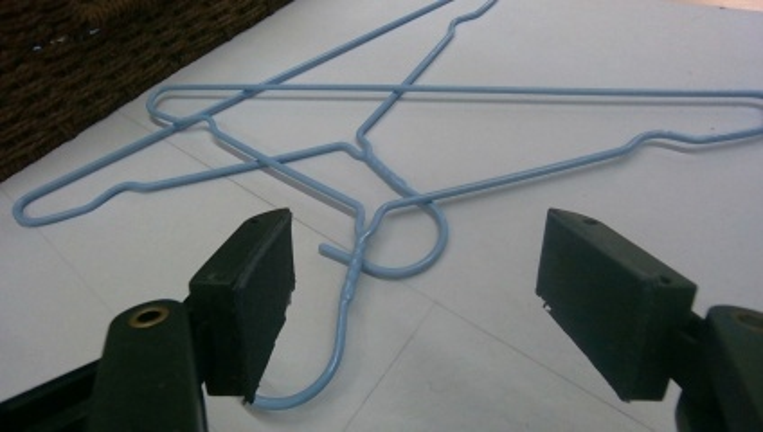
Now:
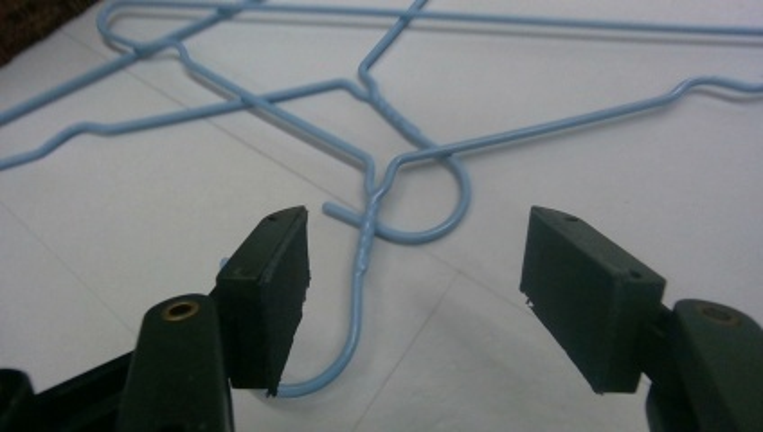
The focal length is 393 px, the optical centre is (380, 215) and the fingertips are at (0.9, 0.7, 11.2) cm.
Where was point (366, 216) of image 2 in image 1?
[354, 254]
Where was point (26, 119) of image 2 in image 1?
[81, 181]
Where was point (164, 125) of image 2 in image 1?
[192, 183]
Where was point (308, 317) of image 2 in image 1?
[298, 342]
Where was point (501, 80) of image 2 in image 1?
[478, 138]
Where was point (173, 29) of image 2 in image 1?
[206, 106]
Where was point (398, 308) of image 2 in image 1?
[379, 334]
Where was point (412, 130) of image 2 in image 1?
[399, 182]
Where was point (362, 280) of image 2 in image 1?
[347, 307]
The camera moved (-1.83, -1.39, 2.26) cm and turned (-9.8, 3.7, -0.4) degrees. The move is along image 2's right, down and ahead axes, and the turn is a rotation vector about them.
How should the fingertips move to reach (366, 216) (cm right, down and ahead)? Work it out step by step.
Match in image 1: (354, 254)
Lens distortion: small
Without the rotation = (354, 254) rotated by (9.8, -3.7, 0.4) degrees = (328, 186)
Parallax in x = 328 - 366 = -38 px
Pixels from centre = 328 - 380 = -52 px
Depth = (focal length * move right - pixels from centre * move ahead) / parallax = (393 * (-1.83) - (-52) * 2.26) / (-38) = (-719.19 - (-117.52)) / (-38) = -601.67 / (-38) = 15.8 cm
Right of the camera = (x - centre x) * depth / focal length = (366 - 380) * 15.8 / 393 = -0.6 cm
Down from the camera = (y - centre y) * depth / focal length = (216 - 215) * 15.8 / 393 = 0.0 cm
Offset = (right, down, depth) - fingertips = (-0.6, 0.0, 15.8) - (0.9, 0.7, 11.2) = (-1.5, -0.7, 4.6) cm
Is that point where the fingertips would close? no
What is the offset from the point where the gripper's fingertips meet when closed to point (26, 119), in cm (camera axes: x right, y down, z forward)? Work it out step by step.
Match in image 1: (81, 181)
Lens distortion: small
Without the rotation = (81, 181) rotated by (9.8, -3.7, 0.4) degrees = (29, 105)
Parallax in y = 105 - 119 = -14 px
Pixels from centre = 105 - 215 = -110 px
Depth = (focal length * move down - pixels from centre * move ahead) / parallax = (393 * (-1.39) - (-110) * 2.26) / (-14) = (-546.27 - (-248.6)) / (-14) = -297.67 / (-14) = 21.3 cm
Right of the camera ~ -19.4 cm
Down from the camera ~ -5.2 cm
Offset = (right, down, depth) - fingertips = (-19.4, -5.2, 21.3) - (0.9, 0.7, 11.2) = (-20.3, -5.9, 10.1) cm
Is that point where the fingertips would close? no
